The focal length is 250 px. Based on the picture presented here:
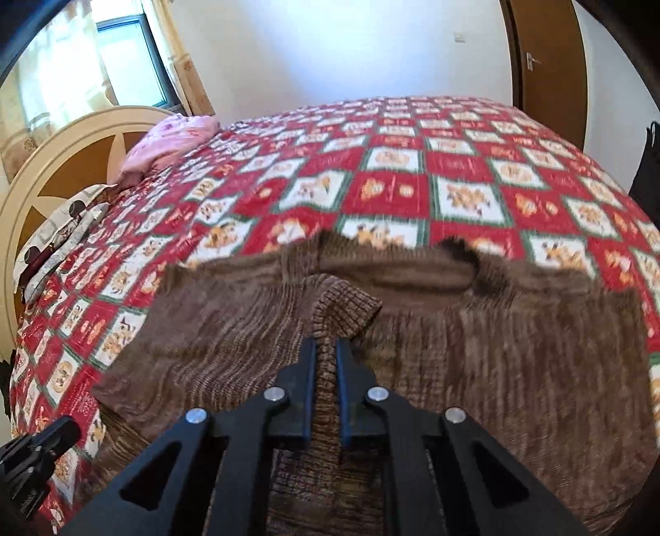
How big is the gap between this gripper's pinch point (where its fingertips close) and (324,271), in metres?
0.075

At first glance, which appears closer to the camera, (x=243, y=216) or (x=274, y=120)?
(x=243, y=216)

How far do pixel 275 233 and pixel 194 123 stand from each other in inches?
49.66

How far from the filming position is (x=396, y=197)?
0.853ft

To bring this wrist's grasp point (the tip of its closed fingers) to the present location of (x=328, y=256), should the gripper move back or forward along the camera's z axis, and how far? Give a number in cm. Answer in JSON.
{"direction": "forward", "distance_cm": 6.8}

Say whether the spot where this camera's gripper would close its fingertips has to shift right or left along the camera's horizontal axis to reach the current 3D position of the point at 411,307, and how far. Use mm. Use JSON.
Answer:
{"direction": "right", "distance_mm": 57}

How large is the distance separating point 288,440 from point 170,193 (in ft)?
2.026

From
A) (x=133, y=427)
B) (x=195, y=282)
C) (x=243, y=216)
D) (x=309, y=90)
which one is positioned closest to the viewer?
(x=133, y=427)

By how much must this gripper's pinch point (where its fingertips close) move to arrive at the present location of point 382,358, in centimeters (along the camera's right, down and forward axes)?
(3.3, 0.7, 0.9)

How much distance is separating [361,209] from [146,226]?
0.438m

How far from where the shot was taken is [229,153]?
64.0 cm

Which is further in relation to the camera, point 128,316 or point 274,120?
point 274,120

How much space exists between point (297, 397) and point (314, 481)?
0.058 metres

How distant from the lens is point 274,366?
0.461 feet

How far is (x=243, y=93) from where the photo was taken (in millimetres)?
1645

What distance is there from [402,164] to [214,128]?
4.097 feet

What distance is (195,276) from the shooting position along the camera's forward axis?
0.724 feet

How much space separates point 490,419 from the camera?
96 millimetres

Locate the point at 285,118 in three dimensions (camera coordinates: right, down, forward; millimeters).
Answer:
(-156, -688, 893)

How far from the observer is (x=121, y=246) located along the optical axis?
0.396 metres

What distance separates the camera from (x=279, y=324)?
0.533ft

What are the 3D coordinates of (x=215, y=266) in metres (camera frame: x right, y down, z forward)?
(-0.103, -0.015, 0.228)

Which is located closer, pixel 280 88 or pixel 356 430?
pixel 356 430

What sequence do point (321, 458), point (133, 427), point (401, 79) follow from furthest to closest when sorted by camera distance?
point (401, 79)
point (133, 427)
point (321, 458)

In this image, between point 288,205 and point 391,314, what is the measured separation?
196mm

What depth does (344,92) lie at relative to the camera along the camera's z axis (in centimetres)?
155.9

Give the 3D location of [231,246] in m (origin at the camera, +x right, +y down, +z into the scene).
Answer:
(-0.101, -0.039, 0.265)
